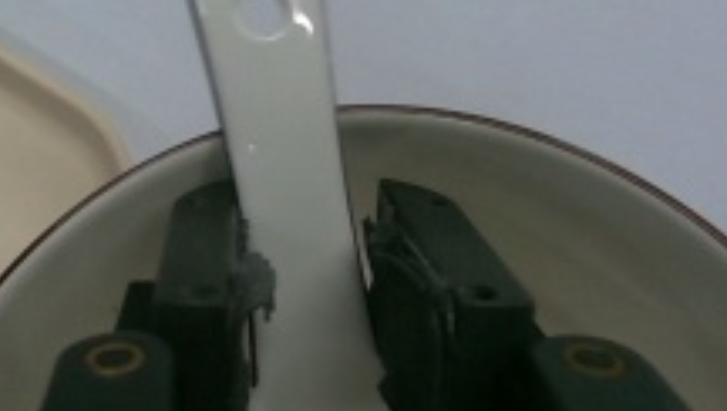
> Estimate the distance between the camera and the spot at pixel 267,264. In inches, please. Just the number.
3.6
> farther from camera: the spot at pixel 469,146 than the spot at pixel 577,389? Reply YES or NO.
YES
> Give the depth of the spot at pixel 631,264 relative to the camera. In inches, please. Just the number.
4.1
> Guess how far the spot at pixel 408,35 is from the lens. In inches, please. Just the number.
7.6
